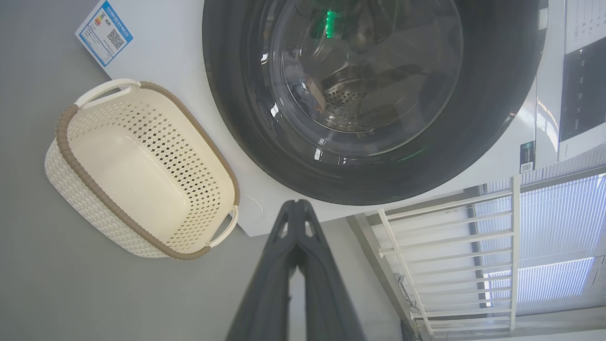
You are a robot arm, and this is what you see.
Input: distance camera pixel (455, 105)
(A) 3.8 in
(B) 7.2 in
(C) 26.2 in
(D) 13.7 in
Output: D
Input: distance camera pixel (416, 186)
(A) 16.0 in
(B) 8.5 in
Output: A
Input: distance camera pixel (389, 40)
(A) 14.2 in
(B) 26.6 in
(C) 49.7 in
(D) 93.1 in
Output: A
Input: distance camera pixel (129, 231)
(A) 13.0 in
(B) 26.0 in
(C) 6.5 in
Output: A
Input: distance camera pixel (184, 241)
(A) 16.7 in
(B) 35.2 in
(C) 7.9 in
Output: A
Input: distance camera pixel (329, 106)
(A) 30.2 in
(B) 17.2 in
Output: B
